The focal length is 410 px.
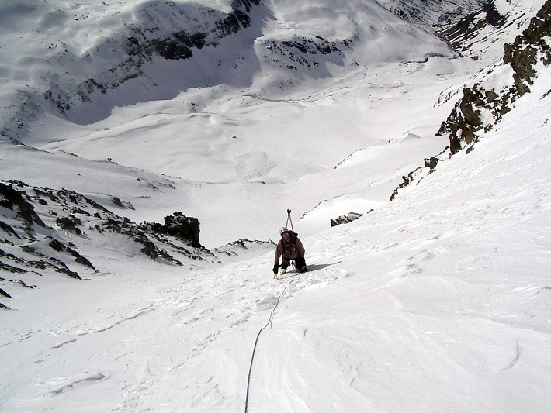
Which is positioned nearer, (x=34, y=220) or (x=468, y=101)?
(x=34, y=220)

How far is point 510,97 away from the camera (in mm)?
20353

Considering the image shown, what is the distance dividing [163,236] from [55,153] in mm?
34626

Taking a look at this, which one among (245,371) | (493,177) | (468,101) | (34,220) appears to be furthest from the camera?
(468,101)

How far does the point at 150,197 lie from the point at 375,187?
81.5 feet

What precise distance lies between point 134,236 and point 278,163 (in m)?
50.4

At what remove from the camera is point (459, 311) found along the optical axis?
3365mm

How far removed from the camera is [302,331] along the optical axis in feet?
13.2

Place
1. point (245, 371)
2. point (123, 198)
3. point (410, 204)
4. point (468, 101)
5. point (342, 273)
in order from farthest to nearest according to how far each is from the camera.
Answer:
point (123, 198), point (468, 101), point (410, 204), point (342, 273), point (245, 371)

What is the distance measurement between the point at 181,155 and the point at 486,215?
2655 inches

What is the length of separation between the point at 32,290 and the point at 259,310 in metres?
8.37

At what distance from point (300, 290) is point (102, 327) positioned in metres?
3.42

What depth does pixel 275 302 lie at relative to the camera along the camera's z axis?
19.1 feet

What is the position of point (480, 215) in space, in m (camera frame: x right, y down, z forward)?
(3.52, 0.15, 7.01)

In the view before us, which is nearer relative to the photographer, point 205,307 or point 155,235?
point 205,307

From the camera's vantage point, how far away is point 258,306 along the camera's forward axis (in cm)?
580

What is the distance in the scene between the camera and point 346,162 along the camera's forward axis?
169ft

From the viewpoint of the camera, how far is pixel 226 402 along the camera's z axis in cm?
310

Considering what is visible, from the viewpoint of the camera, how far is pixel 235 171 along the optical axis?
6565 cm

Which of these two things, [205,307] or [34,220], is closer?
[205,307]

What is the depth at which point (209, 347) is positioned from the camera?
14.6 feet

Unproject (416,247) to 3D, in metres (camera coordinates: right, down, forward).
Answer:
(2.20, 0.64, 6.41)

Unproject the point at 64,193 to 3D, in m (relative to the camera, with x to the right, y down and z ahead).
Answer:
(-14.74, -0.92, 29.42)
